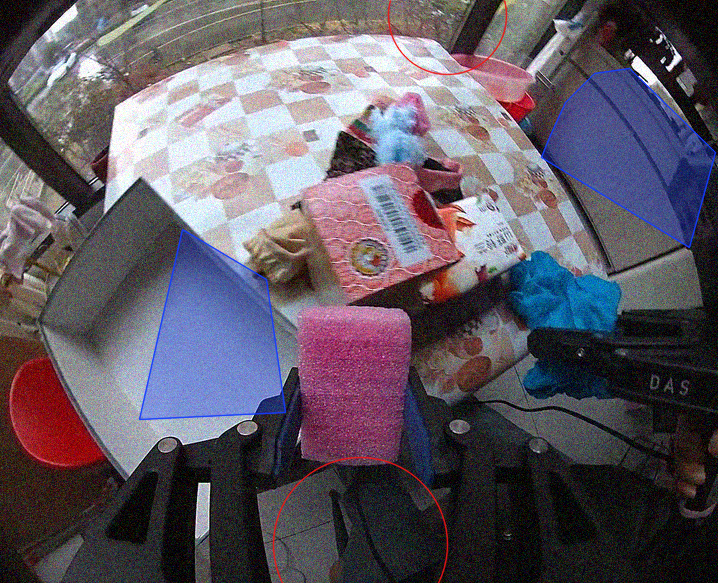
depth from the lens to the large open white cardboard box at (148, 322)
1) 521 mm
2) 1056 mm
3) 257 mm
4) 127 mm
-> 3
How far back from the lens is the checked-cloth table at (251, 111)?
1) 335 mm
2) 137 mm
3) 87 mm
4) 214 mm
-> 1
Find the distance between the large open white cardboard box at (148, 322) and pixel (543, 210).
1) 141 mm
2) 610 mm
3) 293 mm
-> 2
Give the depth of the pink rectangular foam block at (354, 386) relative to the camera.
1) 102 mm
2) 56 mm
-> 1
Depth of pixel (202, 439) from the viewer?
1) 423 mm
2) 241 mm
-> 2
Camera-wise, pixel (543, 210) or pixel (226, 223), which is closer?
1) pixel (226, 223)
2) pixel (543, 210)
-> 1
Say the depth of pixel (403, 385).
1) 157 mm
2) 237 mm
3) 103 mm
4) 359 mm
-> 3
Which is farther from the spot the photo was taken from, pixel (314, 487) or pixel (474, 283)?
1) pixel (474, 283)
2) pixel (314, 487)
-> 2
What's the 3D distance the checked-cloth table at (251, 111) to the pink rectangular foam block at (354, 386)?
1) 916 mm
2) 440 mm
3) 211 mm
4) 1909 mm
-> 2
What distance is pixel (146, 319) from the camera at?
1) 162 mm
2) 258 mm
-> 2
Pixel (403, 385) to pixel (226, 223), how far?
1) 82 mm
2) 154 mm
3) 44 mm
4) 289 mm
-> 4
